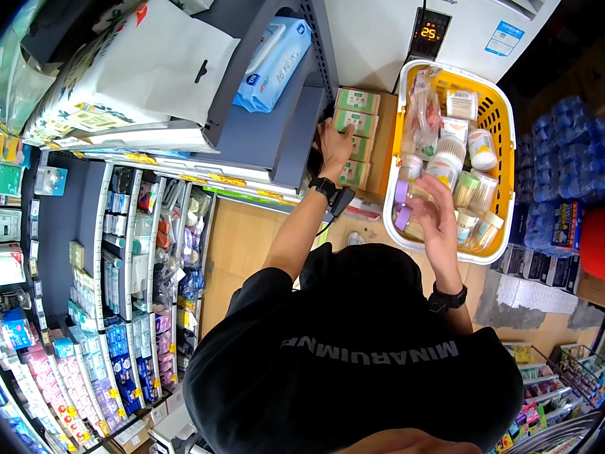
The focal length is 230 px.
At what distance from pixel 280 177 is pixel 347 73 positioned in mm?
378

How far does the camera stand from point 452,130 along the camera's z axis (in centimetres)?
43.7

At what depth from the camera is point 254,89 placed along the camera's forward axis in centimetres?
28.1

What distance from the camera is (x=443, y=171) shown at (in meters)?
0.404

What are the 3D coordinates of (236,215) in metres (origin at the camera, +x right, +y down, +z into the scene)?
(-0.517, -0.089, 1.781)

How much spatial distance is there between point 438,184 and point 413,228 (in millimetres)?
115

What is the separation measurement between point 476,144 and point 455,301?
0.362 meters

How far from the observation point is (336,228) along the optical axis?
62.01 inches

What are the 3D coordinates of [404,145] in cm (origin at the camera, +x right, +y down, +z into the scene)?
(25.5, -20.4, 52.0)

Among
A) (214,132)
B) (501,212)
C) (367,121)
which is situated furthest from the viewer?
(367,121)

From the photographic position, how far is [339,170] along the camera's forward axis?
503 millimetres

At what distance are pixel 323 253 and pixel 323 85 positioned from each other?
457mm

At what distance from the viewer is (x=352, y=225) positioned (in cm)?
160.1

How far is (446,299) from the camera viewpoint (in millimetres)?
330

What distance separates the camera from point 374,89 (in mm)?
585

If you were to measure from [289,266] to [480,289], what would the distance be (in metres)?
1.773

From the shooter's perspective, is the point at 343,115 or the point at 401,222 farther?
the point at 343,115

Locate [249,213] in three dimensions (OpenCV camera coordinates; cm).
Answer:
(-40.1, -10.3, 175.6)

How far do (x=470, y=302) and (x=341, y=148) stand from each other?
172.4 centimetres

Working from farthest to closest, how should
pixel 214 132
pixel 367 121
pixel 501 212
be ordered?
pixel 367 121 → pixel 501 212 → pixel 214 132

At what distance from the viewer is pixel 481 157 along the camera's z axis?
0.411 meters

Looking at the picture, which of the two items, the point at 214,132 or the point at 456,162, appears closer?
the point at 214,132
